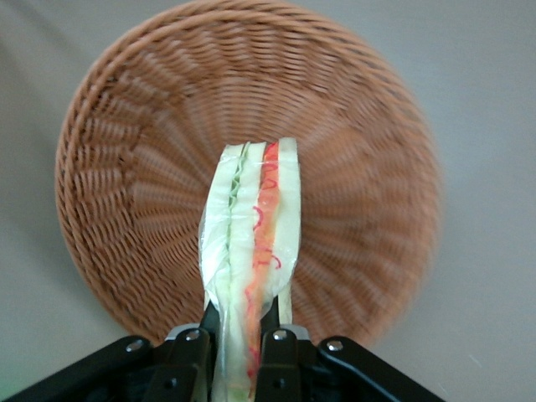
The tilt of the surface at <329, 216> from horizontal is 1°.
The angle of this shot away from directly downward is 16°.
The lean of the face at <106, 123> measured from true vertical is 29°.
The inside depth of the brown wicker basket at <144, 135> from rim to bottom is 1.9 inches.
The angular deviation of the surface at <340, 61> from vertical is 33°.
